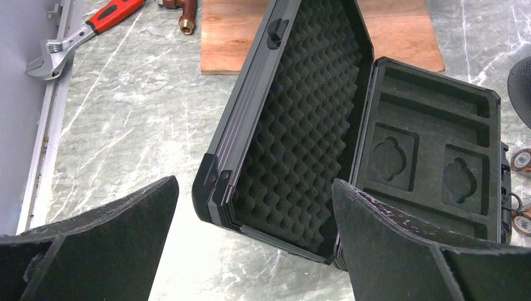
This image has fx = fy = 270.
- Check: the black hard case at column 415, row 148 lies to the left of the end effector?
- no
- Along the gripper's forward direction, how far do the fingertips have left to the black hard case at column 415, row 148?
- ~17.3 centimetres
